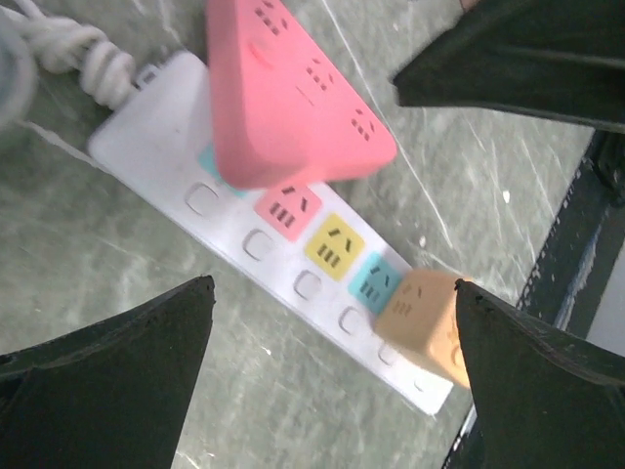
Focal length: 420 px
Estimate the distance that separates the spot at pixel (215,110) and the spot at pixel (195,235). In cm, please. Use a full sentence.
The distance from the spot at pixel (215,110) to the spot at pixel (195,235) is 7.1 centimeters.
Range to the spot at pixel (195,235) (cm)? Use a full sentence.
The spot at pixel (195,235) appears at a camera distance of 24.8 centimeters.
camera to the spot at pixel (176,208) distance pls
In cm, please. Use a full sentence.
The camera is separated from the spot at pixel (176,208) by 24.1 centimeters.
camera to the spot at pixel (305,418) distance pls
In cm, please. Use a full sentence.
Judging by eye, the spot at pixel (305,418) is 31.1 centimeters from the camera.
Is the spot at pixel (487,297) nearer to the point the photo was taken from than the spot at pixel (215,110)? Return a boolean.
true
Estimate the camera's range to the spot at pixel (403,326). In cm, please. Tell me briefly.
The depth of the spot at pixel (403,326) is 26.7 centimeters.
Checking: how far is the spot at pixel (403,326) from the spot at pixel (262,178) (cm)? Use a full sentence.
The distance from the spot at pixel (403,326) to the spot at pixel (262,178) is 13.1 centimeters.
